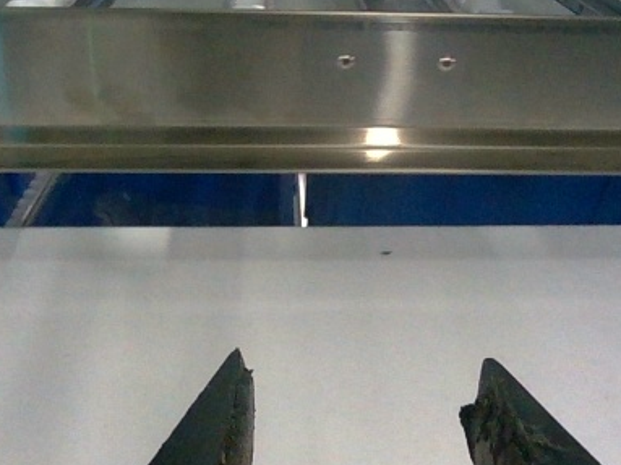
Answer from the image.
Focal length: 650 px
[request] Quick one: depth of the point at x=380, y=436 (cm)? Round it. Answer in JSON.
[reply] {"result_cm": 36}
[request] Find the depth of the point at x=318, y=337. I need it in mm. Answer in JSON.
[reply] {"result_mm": 414}
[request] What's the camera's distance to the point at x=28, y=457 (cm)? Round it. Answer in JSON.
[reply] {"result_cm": 35}
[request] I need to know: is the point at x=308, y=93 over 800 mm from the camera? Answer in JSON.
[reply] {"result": false}
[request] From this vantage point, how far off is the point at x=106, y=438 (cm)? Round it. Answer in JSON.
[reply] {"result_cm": 36}
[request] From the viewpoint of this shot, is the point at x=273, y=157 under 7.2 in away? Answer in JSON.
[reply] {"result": false}
